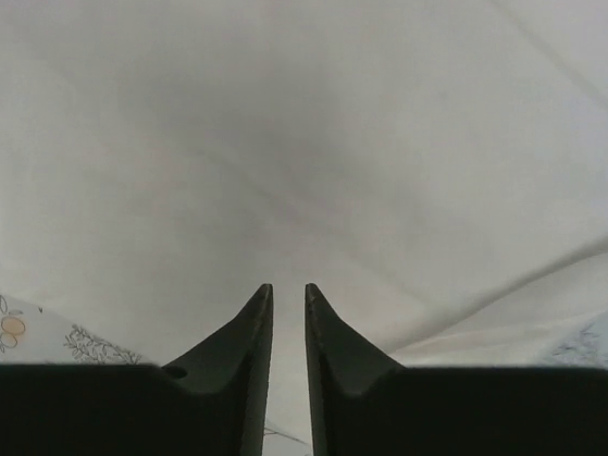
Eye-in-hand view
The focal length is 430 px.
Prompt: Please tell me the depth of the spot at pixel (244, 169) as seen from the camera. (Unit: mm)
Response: 210

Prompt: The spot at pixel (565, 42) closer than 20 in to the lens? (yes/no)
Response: Yes.

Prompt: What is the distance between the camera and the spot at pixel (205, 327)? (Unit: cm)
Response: 23.1

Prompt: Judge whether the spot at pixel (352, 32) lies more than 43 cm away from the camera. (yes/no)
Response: No.

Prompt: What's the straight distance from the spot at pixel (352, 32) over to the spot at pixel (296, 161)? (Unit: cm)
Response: 6.4

